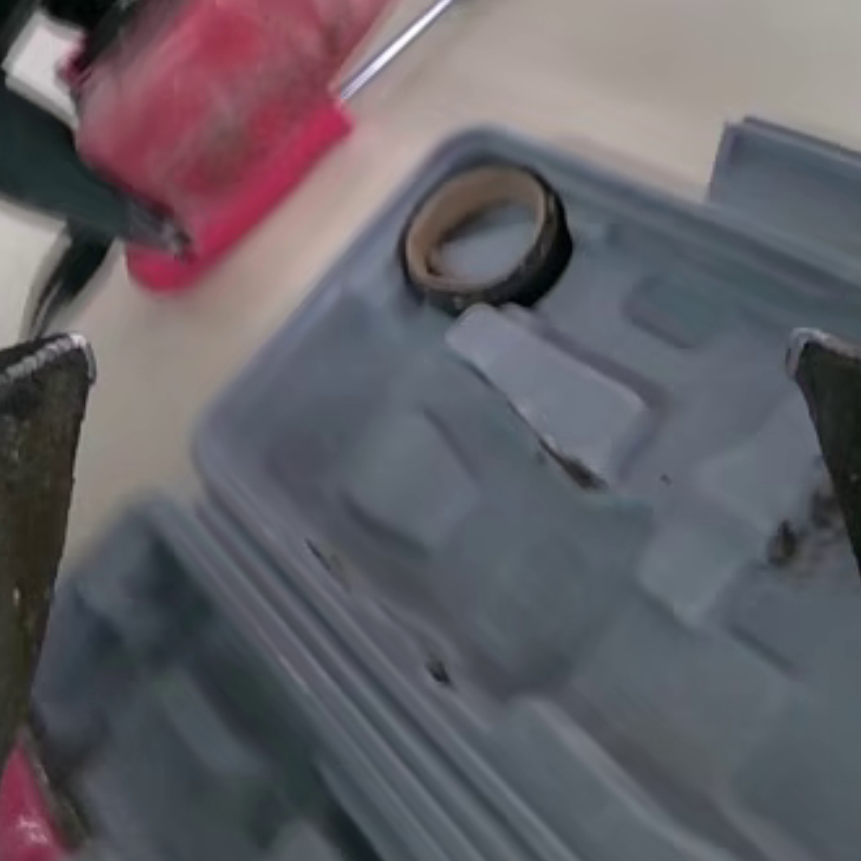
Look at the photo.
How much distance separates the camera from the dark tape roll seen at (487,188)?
0.263 m.
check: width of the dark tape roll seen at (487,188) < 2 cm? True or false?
false
